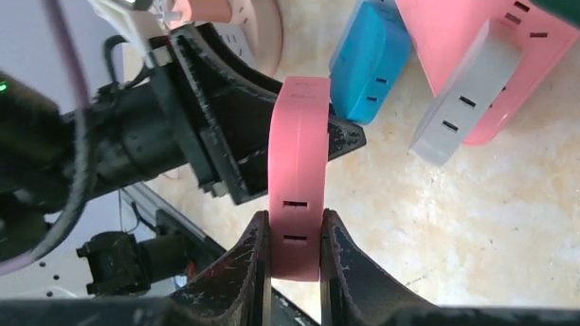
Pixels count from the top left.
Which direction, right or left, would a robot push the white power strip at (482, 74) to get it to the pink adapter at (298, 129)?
Left
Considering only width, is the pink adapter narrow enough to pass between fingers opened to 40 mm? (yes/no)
Yes
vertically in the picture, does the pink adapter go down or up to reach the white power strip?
Up
